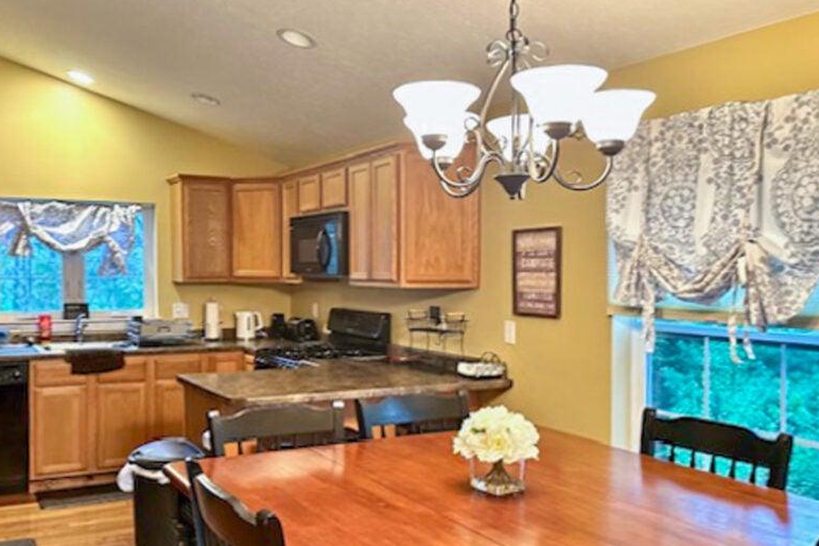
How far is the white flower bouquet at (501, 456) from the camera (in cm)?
209.4
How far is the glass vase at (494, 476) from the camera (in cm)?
214.3
